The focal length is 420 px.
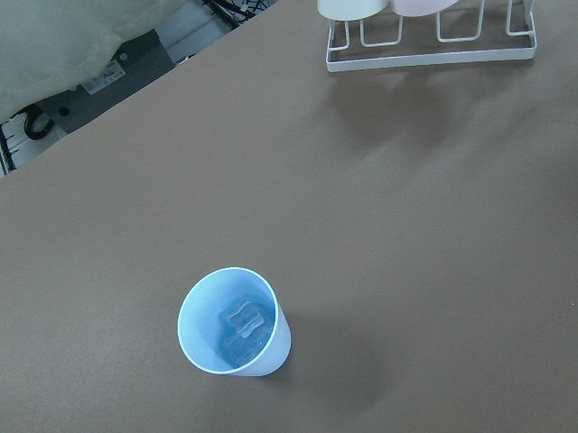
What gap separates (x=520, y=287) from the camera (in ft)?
1.127

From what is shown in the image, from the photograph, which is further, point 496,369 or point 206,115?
point 206,115

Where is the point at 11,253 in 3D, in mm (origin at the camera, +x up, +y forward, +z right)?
(-41, 492, -327)

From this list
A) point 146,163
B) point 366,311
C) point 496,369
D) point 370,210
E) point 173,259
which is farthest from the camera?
point 146,163

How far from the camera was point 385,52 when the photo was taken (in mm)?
502

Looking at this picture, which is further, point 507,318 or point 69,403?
point 69,403

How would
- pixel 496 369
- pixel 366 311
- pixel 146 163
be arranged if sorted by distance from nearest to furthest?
pixel 496 369 → pixel 366 311 → pixel 146 163

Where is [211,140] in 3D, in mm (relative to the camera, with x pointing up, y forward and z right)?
(94, 504, -93)

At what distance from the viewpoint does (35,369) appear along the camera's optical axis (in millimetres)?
412

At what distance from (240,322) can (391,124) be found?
262 mm

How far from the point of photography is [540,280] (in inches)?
13.48

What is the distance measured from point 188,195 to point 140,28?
0.823 m

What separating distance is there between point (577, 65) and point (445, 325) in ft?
1.032

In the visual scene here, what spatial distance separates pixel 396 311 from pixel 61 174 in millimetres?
442

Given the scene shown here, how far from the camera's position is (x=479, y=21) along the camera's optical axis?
476mm

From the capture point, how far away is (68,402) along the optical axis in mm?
387

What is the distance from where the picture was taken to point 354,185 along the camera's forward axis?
42.8 cm

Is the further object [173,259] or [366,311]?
[173,259]

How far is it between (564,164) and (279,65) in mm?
340

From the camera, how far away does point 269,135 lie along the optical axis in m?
0.487

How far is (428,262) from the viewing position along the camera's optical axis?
37.2 centimetres

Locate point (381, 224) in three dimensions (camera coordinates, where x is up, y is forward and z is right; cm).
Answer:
(-0.5, 40.0, 8.8)

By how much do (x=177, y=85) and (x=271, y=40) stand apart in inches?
5.53
